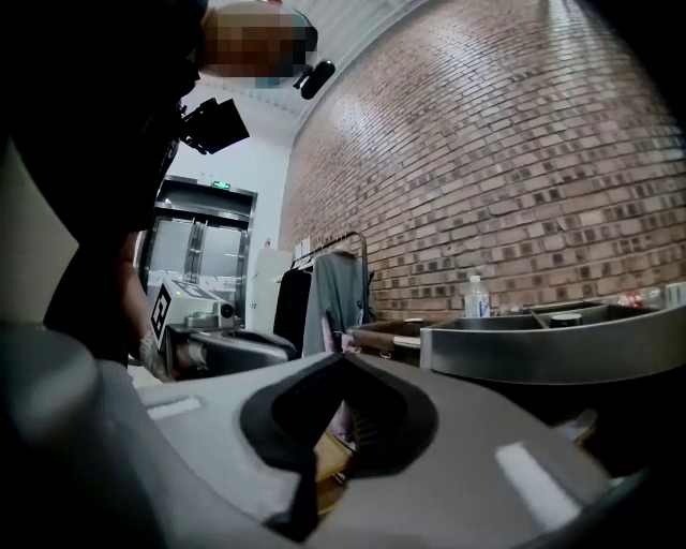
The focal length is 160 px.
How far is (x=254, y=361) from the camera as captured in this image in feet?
0.384

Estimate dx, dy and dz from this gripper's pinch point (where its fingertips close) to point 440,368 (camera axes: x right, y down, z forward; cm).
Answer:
(17.9, 11.6, 13.9)

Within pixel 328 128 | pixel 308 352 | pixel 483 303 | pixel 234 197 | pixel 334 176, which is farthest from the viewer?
pixel 234 197

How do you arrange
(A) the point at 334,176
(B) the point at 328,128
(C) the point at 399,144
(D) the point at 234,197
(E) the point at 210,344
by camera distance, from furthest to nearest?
1. (D) the point at 234,197
2. (B) the point at 328,128
3. (A) the point at 334,176
4. (C) the point at 399,144
5. (E) the point at 210,344

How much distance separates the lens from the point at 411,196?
0.837 meters

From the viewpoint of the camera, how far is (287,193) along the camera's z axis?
2.923 meters

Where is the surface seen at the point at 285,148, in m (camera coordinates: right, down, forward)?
(-1.472, -3.147, 3.317)

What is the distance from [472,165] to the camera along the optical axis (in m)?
0.562

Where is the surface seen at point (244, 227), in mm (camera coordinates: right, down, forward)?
(-1979, -931, 2860)

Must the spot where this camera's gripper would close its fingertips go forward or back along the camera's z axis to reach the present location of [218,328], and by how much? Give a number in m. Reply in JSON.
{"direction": "forward", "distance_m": 0.051}

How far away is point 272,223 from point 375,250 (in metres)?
2.738

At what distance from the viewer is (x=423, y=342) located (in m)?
0.279

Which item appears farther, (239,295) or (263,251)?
(239,295)

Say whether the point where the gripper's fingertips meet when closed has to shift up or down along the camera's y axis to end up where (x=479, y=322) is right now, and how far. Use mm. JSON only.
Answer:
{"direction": "down", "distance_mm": 74}

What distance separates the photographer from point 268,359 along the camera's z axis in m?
0.118

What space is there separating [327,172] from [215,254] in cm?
248.6

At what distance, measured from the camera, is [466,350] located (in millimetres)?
214

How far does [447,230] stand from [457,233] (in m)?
0.050

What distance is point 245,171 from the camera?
2.765m

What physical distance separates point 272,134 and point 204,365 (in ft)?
16.470

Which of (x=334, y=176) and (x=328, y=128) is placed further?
(x=328, y=128)

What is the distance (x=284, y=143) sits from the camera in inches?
130.14

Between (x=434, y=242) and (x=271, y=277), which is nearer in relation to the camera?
(x=434, y=242)

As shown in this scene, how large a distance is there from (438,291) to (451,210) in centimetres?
38.5

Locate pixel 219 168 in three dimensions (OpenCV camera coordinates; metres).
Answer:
(-2.531, -2.137, 2.441)

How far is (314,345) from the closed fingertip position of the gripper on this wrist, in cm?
57.3

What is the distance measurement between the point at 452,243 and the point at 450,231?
2.49 inches
